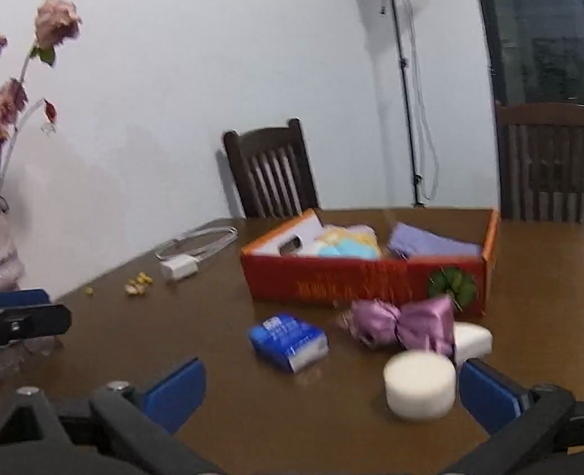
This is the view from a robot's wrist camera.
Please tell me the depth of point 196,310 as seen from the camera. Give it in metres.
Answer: 0.600
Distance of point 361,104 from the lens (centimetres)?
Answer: 195.7
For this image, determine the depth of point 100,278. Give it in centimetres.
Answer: 84.7
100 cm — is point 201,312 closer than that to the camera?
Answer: Yep
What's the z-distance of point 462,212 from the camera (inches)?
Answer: 24.6
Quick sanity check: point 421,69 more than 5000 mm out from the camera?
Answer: Nope
